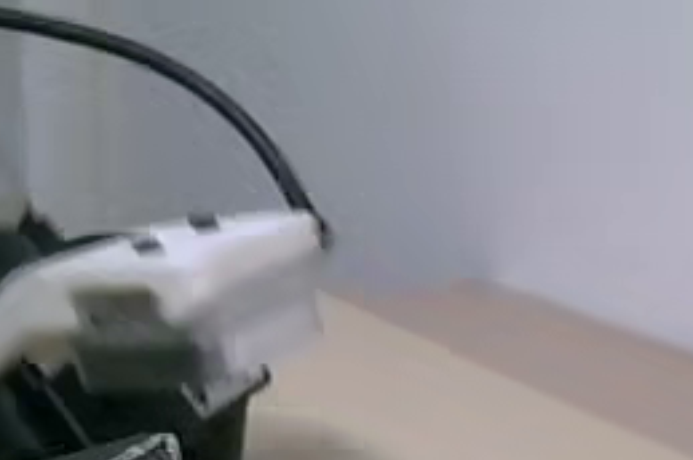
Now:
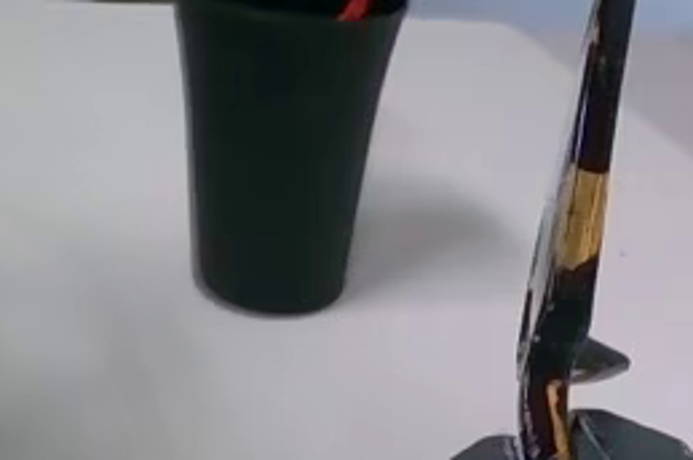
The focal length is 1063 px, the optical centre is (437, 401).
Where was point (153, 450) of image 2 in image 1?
out of view
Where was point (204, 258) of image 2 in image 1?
out of view
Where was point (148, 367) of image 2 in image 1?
out of view
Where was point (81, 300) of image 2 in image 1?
out of view
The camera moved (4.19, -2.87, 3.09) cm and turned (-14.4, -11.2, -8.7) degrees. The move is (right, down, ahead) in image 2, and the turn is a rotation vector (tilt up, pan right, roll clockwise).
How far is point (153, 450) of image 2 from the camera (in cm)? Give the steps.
Match in image 1: out of view, so can't triangulate
Estimated depth ≈ 32.5 cm
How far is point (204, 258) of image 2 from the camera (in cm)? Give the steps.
Match in image 1: out of view, so can't triangulate
Estimated depth ≈ 39.4 cm
